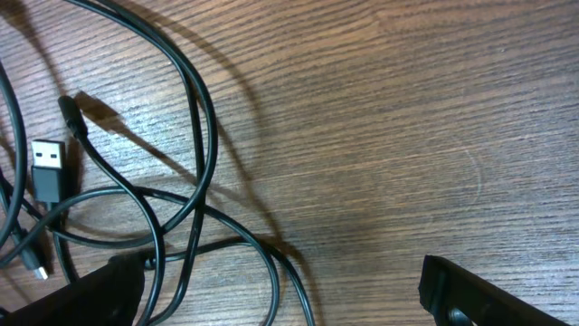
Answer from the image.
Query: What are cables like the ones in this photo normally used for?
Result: They are normally used to charge electronic devices or carry data between them.
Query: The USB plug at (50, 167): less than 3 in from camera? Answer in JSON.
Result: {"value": false}
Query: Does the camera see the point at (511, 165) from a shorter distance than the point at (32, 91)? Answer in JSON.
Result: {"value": true}
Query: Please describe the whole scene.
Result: Several loops of thin black cable lie tangled on the left side of a brown wood-grain surface, with connectors visible near the left edge. The right side of the surface is mostly bare. Dark gripper fingers poke in at the bottom of the view.
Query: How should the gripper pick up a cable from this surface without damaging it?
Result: Grip it gently by the solid housing of a connector and lift slowly so that any tangled loops can slip free.
